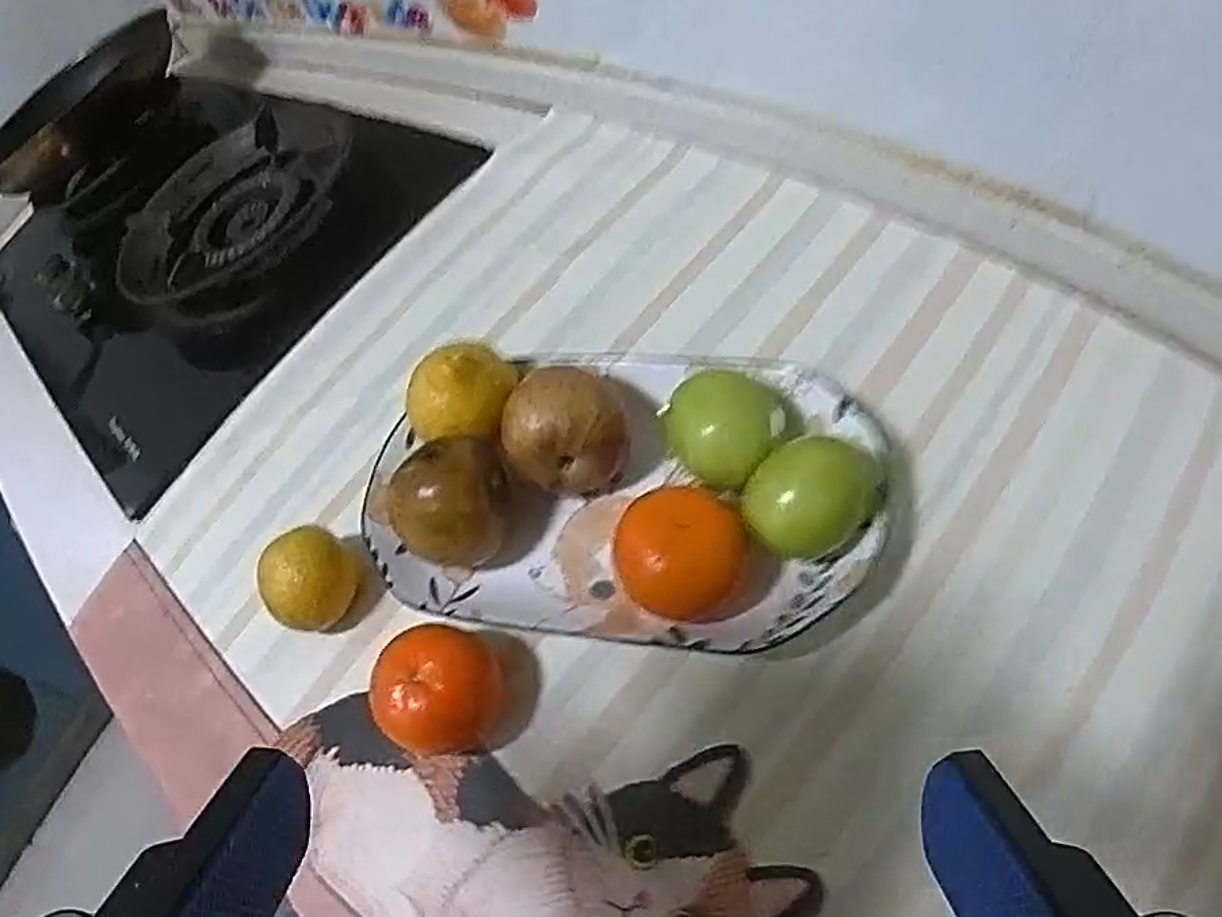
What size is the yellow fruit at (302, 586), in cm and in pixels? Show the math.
Actual span ~ 5.5 cm
Edges: (284, 623), (330, 532)
Span in pixels = sqrt((330 - 284)**2 + (623 - 532)**2) = 102 px
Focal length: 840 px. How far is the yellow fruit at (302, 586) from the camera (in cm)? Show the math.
Distance from the camera = focal length * actual span / span in pixels = 840 * 5.5 / 102 = 45.3 cm
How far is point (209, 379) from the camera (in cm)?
58.9
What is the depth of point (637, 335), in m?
0.496
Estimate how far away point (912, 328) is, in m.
0.448
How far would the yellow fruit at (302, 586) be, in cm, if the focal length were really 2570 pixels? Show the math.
Distance from the camera = focal length * actual span / span in pixels = 2570 * 5.5 / 102 = 138.6 cm
